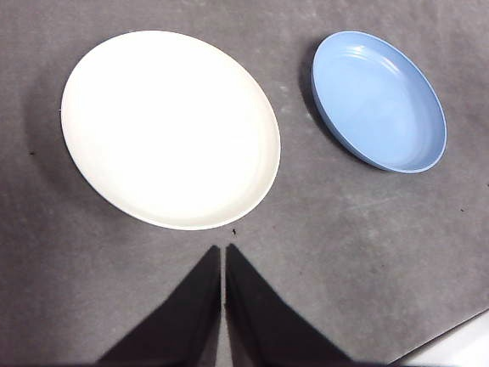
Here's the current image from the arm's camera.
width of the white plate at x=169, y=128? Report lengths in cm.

20.3 cm.

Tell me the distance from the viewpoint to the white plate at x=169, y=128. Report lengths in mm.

376 mm.

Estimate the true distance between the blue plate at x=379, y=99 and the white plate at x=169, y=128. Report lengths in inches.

11.8 in.

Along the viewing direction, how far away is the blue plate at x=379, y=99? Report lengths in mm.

515 mm.

